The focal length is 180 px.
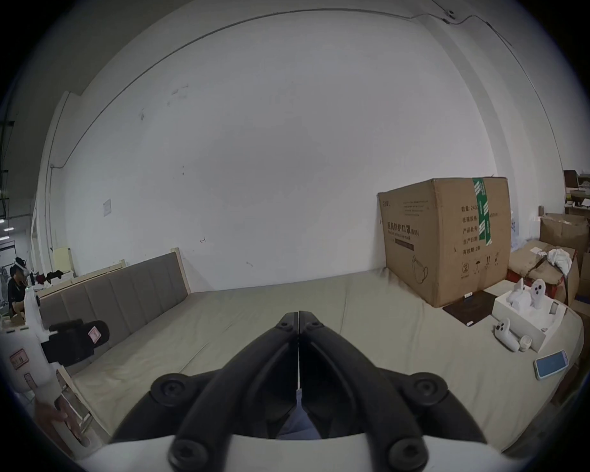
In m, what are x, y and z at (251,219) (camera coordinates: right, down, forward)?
(-0.291, -0.113, 1.189)

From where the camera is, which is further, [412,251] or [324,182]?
[324,182]

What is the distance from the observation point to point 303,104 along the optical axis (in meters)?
1.051

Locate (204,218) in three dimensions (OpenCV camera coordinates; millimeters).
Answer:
(-662, -129, 1222)

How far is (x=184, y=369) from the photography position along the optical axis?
43.5cm

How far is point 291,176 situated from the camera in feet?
3.703

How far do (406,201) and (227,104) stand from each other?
1396mm

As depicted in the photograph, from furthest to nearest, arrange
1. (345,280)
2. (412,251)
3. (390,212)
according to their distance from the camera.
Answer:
(345,280) → (390,212) → (412,251)

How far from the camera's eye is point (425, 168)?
3.318 feet

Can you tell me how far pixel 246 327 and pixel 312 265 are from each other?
0.613m

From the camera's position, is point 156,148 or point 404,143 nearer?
point 404,143

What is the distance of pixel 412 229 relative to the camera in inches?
28.00

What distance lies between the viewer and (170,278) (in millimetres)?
1099

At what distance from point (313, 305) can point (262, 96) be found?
56.07 inches

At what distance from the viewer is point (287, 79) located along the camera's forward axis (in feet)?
3.383

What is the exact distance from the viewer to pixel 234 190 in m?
1.176

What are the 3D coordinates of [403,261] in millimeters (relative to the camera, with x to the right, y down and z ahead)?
(579, 134, 856)

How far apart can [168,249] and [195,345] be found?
1015 mm

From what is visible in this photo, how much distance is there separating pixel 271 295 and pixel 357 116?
1.301 m

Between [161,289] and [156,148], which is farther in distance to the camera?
[156,148]

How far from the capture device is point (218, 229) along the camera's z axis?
1.221m

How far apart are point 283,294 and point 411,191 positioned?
853 mm

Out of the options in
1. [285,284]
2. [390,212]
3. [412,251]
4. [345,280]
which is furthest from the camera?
[285,284]
